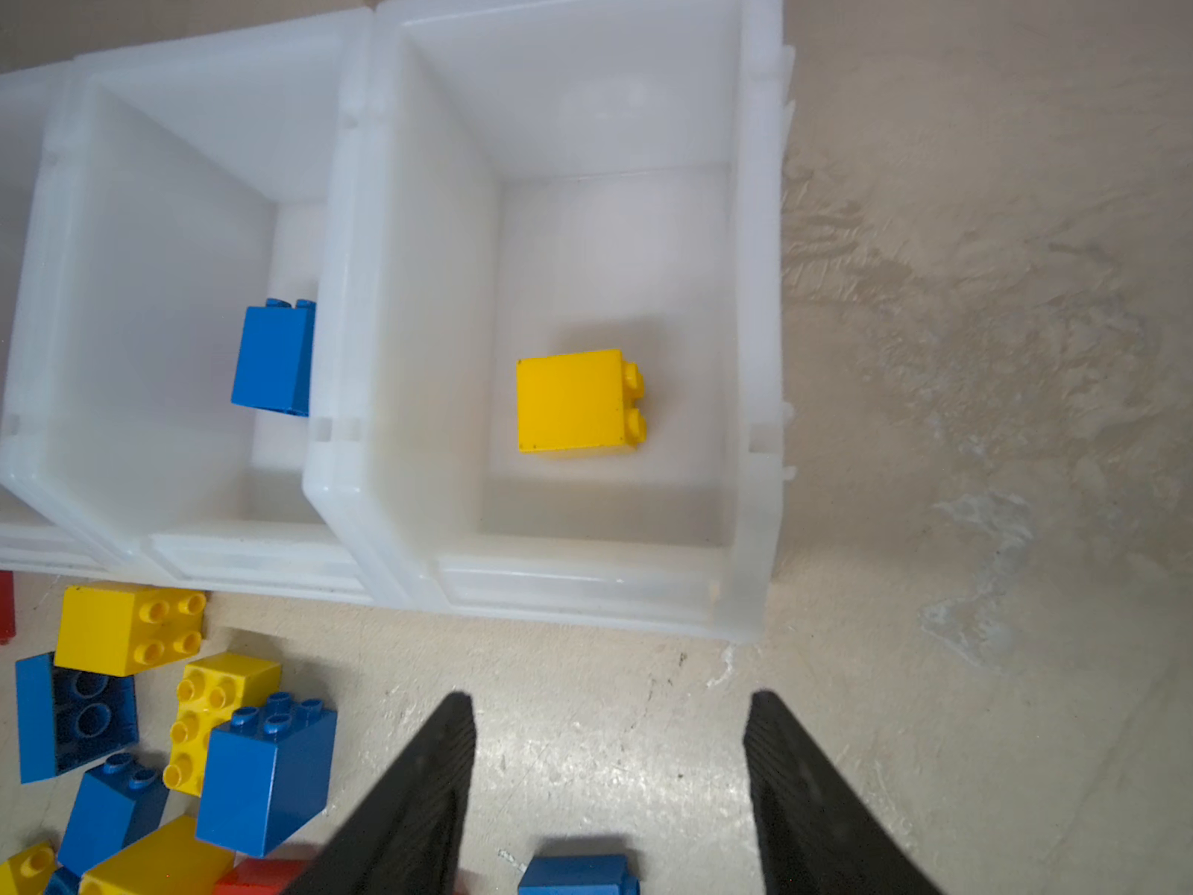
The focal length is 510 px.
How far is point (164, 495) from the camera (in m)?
0.201
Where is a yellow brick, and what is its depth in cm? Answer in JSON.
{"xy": [129, 626], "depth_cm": 21.0}
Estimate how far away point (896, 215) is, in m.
0.194
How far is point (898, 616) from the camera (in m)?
0.180
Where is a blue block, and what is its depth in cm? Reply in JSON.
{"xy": [268, 753], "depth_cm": 19.1}
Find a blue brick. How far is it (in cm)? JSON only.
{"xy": [278, 330], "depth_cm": 20.3}
